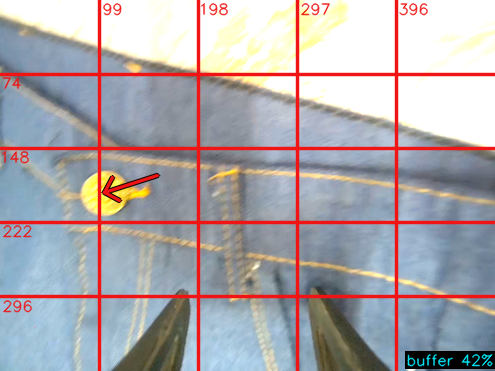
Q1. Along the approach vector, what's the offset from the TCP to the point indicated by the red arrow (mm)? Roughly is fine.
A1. Looks like 35 mm.

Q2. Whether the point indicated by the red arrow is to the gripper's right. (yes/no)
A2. no

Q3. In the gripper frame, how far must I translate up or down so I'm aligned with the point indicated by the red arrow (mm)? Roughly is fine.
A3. Target offset 33 mm up.

